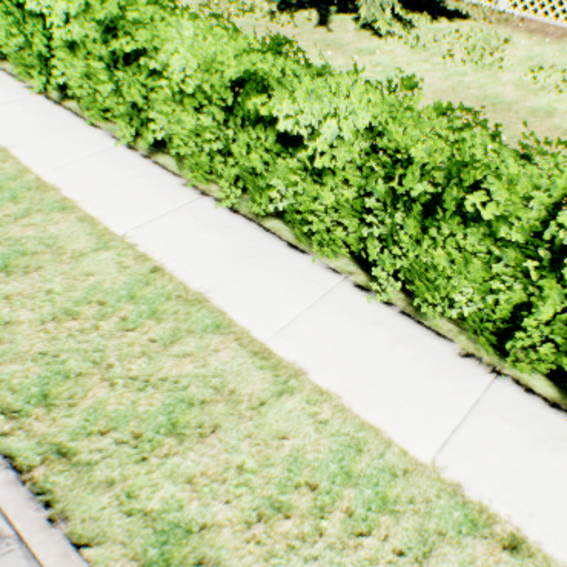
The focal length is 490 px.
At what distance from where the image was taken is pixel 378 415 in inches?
153

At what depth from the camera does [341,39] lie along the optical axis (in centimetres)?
1089

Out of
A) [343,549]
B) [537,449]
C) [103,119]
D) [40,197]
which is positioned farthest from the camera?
[103,119]

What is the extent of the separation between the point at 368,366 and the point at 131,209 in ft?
11.3

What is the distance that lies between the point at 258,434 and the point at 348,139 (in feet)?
8.27

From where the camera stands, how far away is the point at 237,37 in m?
5.68

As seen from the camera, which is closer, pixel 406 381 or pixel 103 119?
pixel 406 381

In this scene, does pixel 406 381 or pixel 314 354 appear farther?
pixel 314 354

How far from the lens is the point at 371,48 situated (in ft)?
34.4

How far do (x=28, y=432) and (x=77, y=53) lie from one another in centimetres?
520

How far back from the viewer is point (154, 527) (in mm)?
3405

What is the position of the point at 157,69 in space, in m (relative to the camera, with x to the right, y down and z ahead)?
(-1.39, -2.46, 5.94)

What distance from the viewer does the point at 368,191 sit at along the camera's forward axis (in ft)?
13.6

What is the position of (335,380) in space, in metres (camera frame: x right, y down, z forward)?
(0.47, 0.82, 4.16)

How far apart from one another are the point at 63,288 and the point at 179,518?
2655mm

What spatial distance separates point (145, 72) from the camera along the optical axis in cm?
600

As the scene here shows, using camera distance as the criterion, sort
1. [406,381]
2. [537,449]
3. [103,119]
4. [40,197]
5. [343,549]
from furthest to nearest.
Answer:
1. [103,119]
2. [40,197]
3. [406,381]
4. [537,449]
5. [343,549]

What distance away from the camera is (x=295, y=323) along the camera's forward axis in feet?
15.3

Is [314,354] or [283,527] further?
[314,354]

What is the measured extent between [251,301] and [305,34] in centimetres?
851

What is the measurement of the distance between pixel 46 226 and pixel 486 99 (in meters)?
7.42

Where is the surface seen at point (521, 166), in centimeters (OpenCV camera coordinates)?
(195, -96, 375)

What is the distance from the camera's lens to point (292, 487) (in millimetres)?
3521
